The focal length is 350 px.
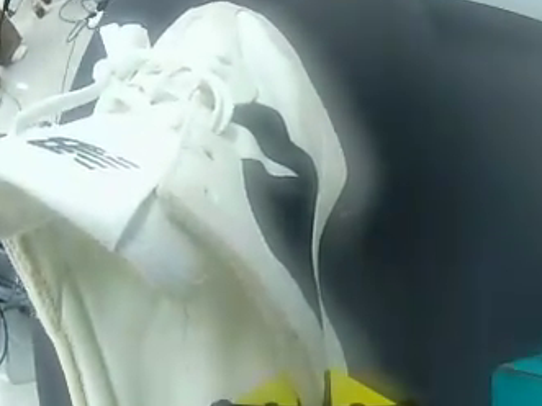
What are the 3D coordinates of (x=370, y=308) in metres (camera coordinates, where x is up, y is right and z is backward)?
(-0.074, 0.069, -0.227)

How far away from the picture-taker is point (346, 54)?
11.69 inches

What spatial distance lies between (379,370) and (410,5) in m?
0.363

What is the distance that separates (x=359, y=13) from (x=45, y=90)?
1.637 meters

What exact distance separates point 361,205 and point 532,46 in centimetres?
30.7

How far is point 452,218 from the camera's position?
241 mm

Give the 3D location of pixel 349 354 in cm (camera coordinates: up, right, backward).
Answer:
(-10.5, 5.3, -21.8)

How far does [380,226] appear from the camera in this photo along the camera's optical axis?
24.5 cm

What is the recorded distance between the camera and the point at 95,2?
150.3 cm

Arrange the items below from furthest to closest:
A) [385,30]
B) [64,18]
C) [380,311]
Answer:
1. [64,18]
2. [385,30]
3. [380,311]

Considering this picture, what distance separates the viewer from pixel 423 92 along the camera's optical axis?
0.278 meters

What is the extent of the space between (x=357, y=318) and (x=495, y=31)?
0.349 m

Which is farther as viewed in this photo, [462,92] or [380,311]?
[462,92]

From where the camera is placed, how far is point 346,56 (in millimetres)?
296

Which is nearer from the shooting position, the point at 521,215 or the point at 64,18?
the point at 521,215

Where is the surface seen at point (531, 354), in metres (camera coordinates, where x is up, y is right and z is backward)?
(-0.117, 0.206, -0.198)

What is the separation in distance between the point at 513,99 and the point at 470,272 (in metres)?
0.187

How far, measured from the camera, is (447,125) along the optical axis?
0.266 meters

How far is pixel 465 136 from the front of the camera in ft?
0.856

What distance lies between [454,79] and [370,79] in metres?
0.084

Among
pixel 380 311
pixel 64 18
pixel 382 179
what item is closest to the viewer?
pixel 380 311

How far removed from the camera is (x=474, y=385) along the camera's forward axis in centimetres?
19.9

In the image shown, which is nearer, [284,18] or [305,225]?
[305,225]
